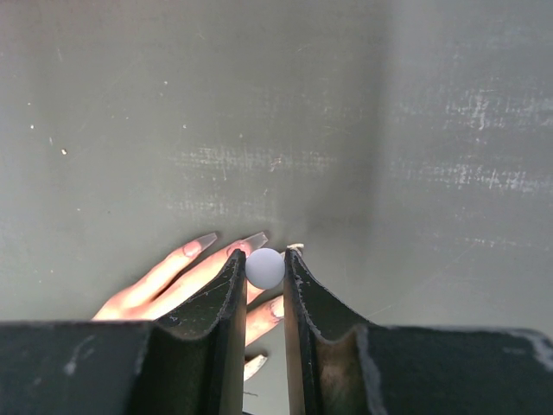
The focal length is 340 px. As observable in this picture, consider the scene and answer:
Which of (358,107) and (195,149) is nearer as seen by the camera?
(358,107)

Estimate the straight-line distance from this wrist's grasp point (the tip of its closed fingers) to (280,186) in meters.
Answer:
0.040

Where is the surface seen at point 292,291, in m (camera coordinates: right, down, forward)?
(0.005, 0.024, 0.098)

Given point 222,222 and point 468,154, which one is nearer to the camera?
point 468,154

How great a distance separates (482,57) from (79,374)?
0.508 feet

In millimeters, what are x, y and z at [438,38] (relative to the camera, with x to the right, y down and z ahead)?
(63, -67, 130)

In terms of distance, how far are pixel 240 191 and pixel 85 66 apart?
0.369 ft

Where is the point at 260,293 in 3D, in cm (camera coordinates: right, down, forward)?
(-0.9, 4.7, 19.1)

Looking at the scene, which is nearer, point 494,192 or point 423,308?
point 494,192

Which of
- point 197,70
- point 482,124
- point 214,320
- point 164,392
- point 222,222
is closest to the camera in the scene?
point 164,392

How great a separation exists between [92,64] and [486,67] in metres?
0.191

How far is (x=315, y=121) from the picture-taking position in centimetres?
15.5

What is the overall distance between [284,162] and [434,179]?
0.224ft

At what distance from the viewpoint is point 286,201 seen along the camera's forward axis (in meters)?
0.173

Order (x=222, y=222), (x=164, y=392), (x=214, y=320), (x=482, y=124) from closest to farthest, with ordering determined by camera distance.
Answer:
1. (x=164, y=392)
2. (x=214, y=320)
3. (x=482, y=124)
4. (x=222, y=222)

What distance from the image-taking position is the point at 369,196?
0.519 ft

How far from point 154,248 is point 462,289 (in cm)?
17.4

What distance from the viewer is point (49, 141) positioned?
0.699ft

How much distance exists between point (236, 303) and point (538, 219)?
0.428ft

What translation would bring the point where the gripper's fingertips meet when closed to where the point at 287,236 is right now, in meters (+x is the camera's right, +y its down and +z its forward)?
(0.009, -0.006, 0.030)

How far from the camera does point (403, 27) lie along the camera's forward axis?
132 mm

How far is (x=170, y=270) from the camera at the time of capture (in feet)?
0.635

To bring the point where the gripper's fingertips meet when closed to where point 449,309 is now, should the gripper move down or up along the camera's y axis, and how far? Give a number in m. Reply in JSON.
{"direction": "down", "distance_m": 0.028}

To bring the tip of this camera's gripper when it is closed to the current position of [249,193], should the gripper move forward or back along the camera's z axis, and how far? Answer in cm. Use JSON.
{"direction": "forward", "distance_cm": 2.9}

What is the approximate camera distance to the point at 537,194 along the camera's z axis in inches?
5.33

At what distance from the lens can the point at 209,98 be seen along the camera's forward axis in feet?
0.553

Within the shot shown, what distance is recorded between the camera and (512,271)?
0.486ft
